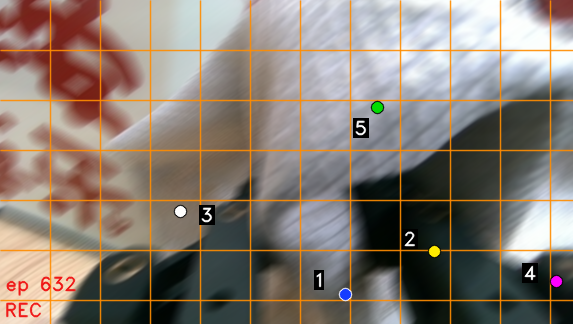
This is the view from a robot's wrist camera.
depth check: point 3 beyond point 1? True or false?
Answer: true
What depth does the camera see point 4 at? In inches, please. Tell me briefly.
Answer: Roughly 2.1 inches.
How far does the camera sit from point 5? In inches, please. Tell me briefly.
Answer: Somewhere near 2.1 inches.
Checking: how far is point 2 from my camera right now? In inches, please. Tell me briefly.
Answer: Point 2 sits about 2.3 inches away.
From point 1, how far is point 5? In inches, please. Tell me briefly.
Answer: Roughly 1.7 inches.
